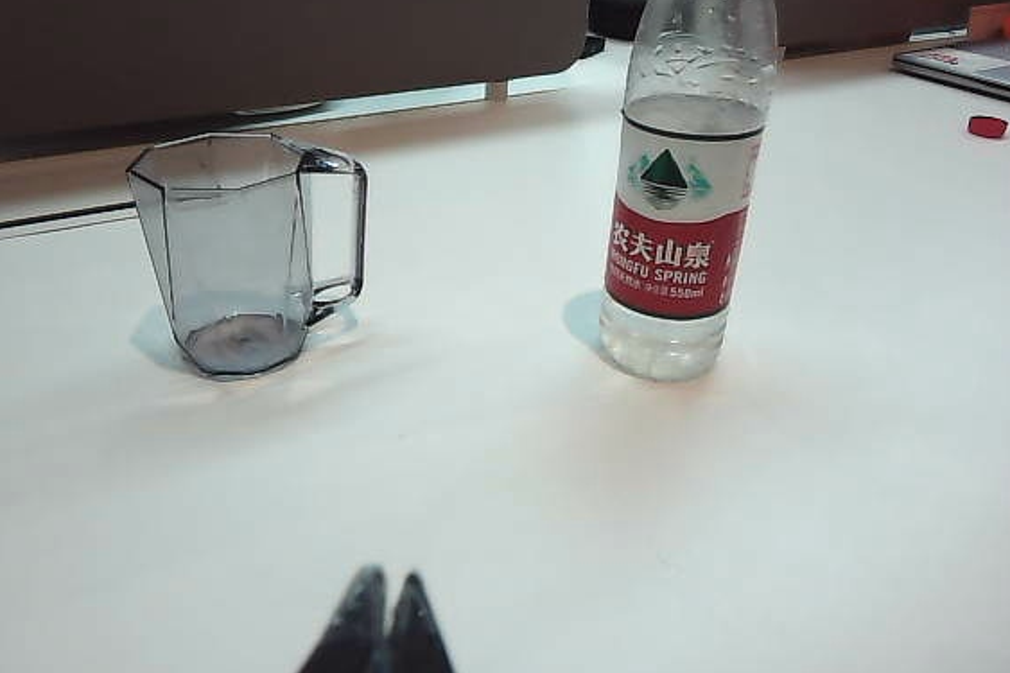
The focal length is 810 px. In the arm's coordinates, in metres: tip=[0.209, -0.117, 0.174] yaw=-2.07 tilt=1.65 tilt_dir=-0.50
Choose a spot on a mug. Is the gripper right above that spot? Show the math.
Mug: at (234, 259)
Spot straight below the gripper: below the picture
Offset right in the picture ≈ -0.104 m
Offset up in the picture ≈ 0.274 m
Picture right, in the arm's axes = (cos(yaw), sin(yaw)) = (cos(-2.07), sin(-2.07)) = (-0.479, -0.878)
Picture up, in the arm's axes = (-sin(yaw), cos(yaw)) = (0.878, -0.479)
Move = offset right * picture right + offset up * picture up = -0.104 * (-0.479, -0.878) + 0.274 * (0.878, -0.479) = (0.290, -0.040) m
Goal = tip + move = (0.209, -0.117) + (0.290, -0.040) = (0.499, -0.157) m
Distance to move = sqrt(0.290^2 + (-0.040)^2) = 0.293 m
Lined up (within 0.02 m)? 0.293 >= 0.02, so no
